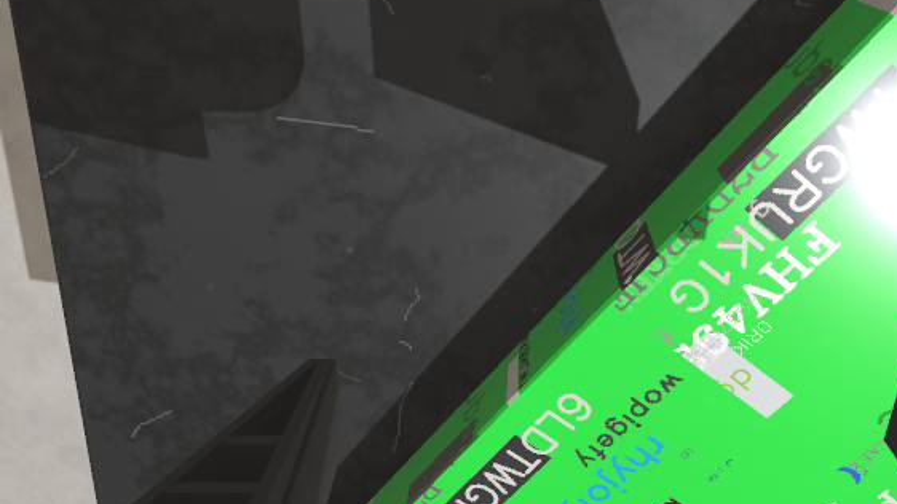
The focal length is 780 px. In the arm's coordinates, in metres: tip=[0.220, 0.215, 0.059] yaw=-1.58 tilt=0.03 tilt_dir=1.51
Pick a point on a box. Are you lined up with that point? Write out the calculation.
Box: at (720, 380)
Going straight down, the gripper lands at: (588, 226)
Error right in the image ≈ 0.030 m
Error up in the image ≈ -0.028 m
Image right, in the arm's axes = (cos(yaw), sin(yaw)) = (cos(-1.58), sin(-1.58)) = (-0.009, -1.000)
Image up, in the arm's axes = (-sin(yaw), cos(yaw)) = (1.000, -0.009)
Move = error right × image right + error up × image up = 0.030 × (-0.009, -1.000) + (-0.028) × (1.000, -0.009) = (-0.028, -0.030) m
New position = tip + move = (0.220, 0.215) + (-0.028, -0.030) = (0.192, 0.185) m
Length of the move = √((-0.028)² + (-0.030)²) = 0.041 m
Lined up (within 0.02 m)? 0.041 ≥ 0.02, so no
